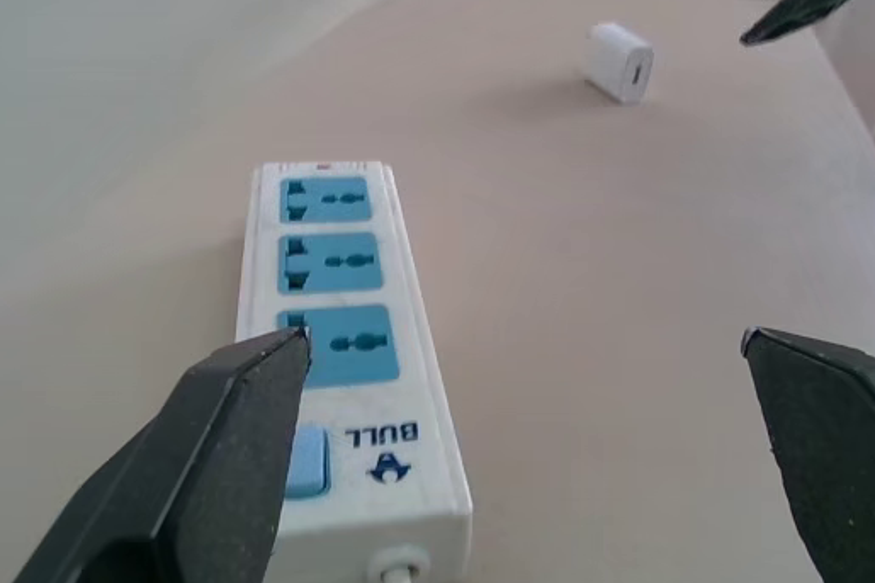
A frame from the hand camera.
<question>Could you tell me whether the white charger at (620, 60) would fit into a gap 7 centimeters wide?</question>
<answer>yep</answer>
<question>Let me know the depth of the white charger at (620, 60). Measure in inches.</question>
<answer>16</answer>
